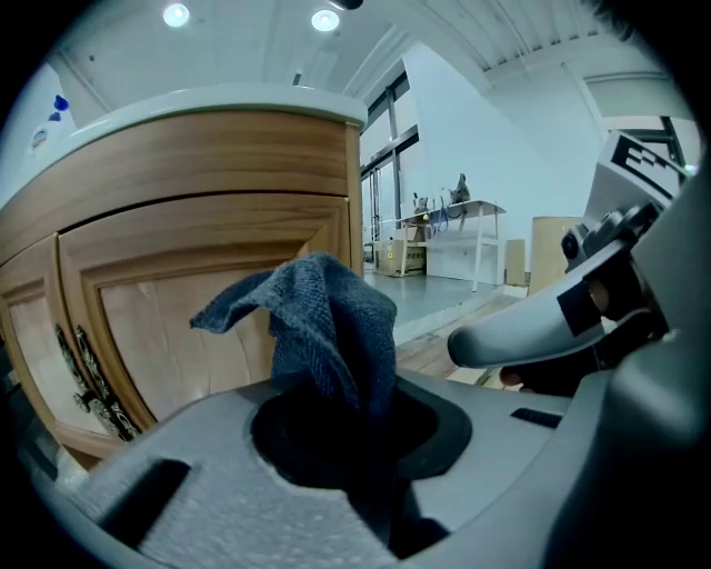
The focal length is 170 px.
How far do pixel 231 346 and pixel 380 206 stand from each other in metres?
4.130

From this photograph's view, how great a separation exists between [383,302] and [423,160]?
3.037 meters

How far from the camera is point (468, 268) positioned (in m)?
1.746

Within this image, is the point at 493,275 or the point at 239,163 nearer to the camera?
the point at 239,163

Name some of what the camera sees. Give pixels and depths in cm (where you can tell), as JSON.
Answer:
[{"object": "light wooden panelled cabinet door", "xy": [168, 323]}, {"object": "dark blue terry cloth", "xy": [324, 323], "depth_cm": 7.3}]

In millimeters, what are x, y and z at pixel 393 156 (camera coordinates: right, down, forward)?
(838, -2687, 3046)

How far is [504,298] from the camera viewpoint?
1.272 m

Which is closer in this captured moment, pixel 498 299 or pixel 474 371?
pixel 474 371

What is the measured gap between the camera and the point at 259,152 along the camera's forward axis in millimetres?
93

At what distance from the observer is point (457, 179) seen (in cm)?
180.1

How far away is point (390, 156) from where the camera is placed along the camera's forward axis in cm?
319.1

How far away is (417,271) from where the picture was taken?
7.444 ft

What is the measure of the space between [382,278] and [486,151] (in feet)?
6.714

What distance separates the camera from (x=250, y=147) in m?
0.089

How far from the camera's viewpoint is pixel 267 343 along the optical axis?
12.3 cm

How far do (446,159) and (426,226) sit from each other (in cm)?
107.1

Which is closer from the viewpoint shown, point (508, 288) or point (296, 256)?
point (296, 256)

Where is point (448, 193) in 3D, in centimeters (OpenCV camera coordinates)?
(89.4, -84.0, 137.4)
